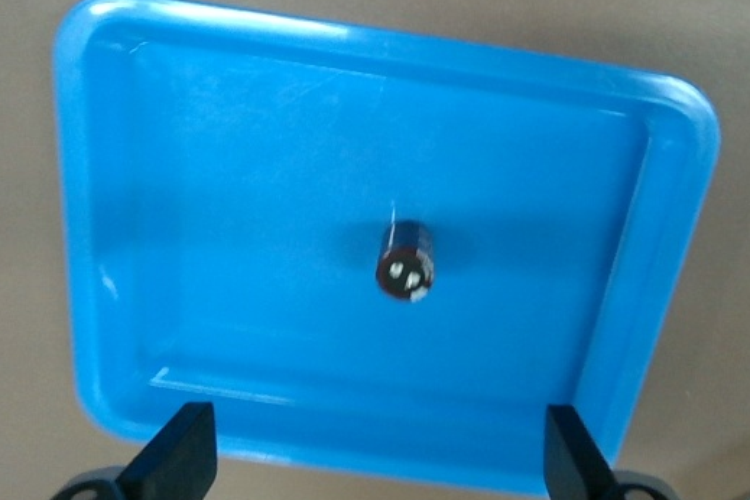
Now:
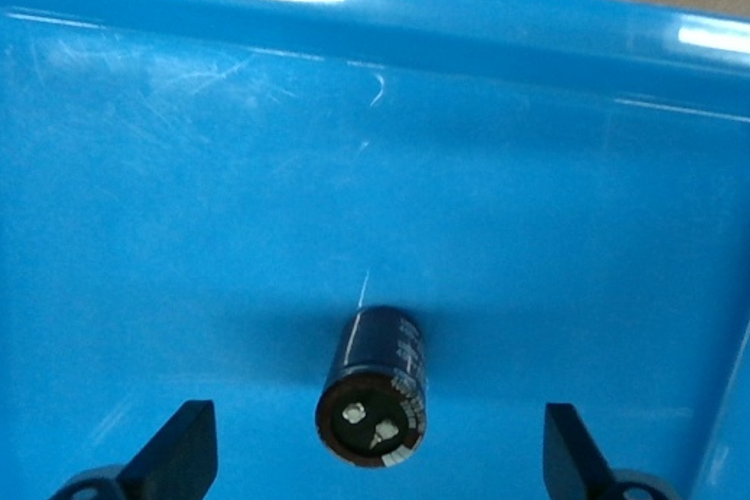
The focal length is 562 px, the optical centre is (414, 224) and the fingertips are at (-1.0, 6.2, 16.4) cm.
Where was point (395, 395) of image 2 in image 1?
[418, 260]
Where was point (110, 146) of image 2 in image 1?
[251, 124]
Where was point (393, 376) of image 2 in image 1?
[417, 249]
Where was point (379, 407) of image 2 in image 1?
[410, 265]
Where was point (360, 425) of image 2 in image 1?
[399, 275]
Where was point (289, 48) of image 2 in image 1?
[356, 71]
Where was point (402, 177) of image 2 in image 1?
[419, 143]
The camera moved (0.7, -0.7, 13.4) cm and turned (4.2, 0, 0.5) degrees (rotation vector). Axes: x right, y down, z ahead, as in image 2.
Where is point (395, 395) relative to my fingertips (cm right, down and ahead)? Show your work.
Match in image 1: (418, 260)
Lens distortion: small
With the camera's turn undone = (418, 260) rotated by (-4.2, 0, -0.5) degrees = (419, 302)
Parallax in y = 302 - 395 = -93 px
Pixels from centre = 302 - 224 = 78 px
Depth = (focal length * move down - pixels from centre * move ahead) / parallax = (562 * (-0.7) - 78 * 13.4) / (-93) = (-393.4 - 1045.2) / (-93) = -1438.6 / (-93) = 15.5 cm
Right of the camera = (x - centre x) * depth / focal length = (395 - 414) * 15.5 / 562 = -0.5 cm
Down from the camera = (y - centre y) * depth / focal length = (395 - 224) * 15.5 / 562 = 4.7 cm
Offset = (right, down, depth) - fingertips = (-0.5, 4.7, 15.5) - (-1.0, 6.2, 16.4) = (0.5, -1.5, -0.9) cm
Would closing now pinch that exact spot? maybe
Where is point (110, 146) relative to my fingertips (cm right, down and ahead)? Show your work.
Match in image 1: (251, 124)
Lens distortion: small
With the camera's turn undone = (251, 124) rotated by (-4.2, 0, -0.5) degrees = (252, 167)
Parallax in x = 252 - 110 = 142 px
Pixels from centre = 252 - 414 = -162 px
Depth = (focal length * move right - pixels from centre * move ahead) / parallax = (562 * 0.7 - (-162) * 13.4) / 142 = (393.4 - (-2170.8)) / 142 = 2564.2 / 142 = 18.1 cm
Right of the camera = (x - centre x) * depth / focal length = (110 - 414) * 18.1 / 562 = -9.8 cm
Down from the camera = (y - centre y) * depth / focal length = (146 - 224) * 18.1 / 562 = -2.5 cm
Offset = (right, down, depth) - fingertips = (-9.8, -2.5, 18.1) - (-1.0, 6.2, 16.4) = (-8.8, -8.7, 1.7) cm
Would closing now pinch that exact spot? no
